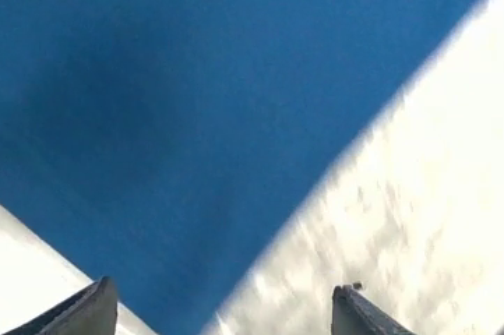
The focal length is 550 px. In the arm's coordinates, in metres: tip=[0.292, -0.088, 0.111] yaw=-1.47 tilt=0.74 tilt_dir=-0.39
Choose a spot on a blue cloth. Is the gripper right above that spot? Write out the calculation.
Blue cloth: pixel (148, 69)
Going straight down, the gripper lands at: (141, 219)
Offset right in the picture ≈ 0.004 m
Offset up in the picture ≈ 0.063 m
Picture right, in the arm's axes = (cos(yaw), sin(yaw)) = (cos(-1.47), sin(-1.47)) = (0.101, -0.995)
Picture up, in the arm's axes = (-sin(yaw), cos(yaw)) = (0.995, 0.101)
Move = offset right · picture right + offset up · picture up = 0.004 · (0.101, -0.995) + 0.063 · (0.995, 0.101) = (0.063, 0.002) m
Goal = tip + move = (0.292, -0.088) + (0.063, 0.002) = (0.355, -0.086) m
Distance to move = √(0.063² + 0.002²) = 0.063 m
Lined up (within 0.02 m)? 0.063 ≥ 0.02, so no
